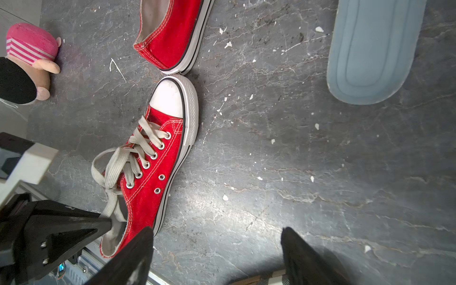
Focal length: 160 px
Which way the shoe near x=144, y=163 moves to reach the insole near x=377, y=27, left or right in the image: right.
In this shot, the vertical image direction of the shoe with respect to the insole is down.
